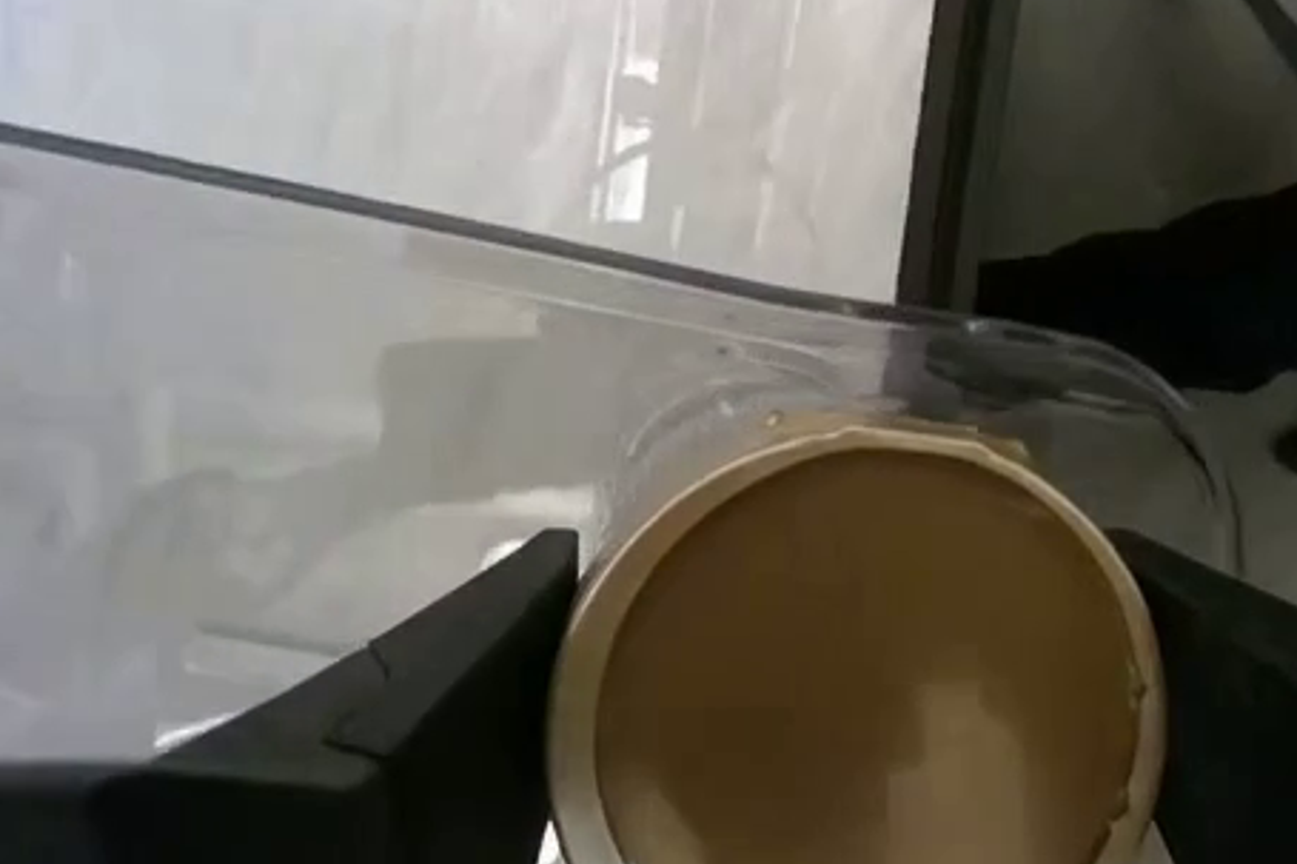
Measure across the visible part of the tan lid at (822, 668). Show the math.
Real size ≈ 5.2 cm
Opposite edges: (602, 668), (1155, 668)
Size in the image = 1155 − 602 = 553 px
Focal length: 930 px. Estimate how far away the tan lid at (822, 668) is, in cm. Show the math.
Distance = focal length × real size ÷ size in the image = 930 × 5.2 ÷ 553 = 8.7 cm
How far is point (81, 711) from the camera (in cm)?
19.1
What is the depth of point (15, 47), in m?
0.173
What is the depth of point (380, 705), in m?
0.065
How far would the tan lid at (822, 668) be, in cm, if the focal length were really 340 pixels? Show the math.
Distance = focal length × real size ÷ size in the image = 340 × 5.2 ÷ 553 = 3.2 cm
